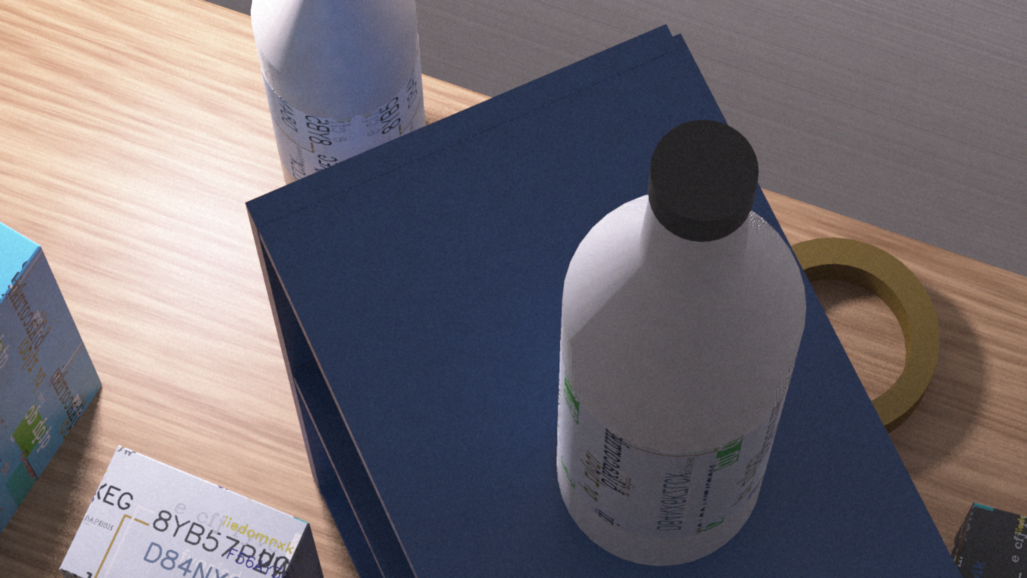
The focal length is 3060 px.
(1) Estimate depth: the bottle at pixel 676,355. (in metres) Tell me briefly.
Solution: Looks like 0.92 m.
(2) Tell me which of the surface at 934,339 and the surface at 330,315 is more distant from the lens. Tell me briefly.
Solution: The surface at 934,339, it's more distant.
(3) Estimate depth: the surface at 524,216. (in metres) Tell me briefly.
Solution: Close to 1.16 m.
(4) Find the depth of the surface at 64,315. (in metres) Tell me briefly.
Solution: Close to 1.43 m.
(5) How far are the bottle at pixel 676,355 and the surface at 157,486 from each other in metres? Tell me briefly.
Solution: Approximately 0.50 m.
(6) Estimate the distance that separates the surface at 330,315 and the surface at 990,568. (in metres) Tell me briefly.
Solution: That's roughly 0.44 m.
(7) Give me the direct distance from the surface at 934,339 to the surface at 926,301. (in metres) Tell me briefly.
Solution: My estimate is 0.02 m.
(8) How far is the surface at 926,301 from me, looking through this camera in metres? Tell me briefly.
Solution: 1.53 m.
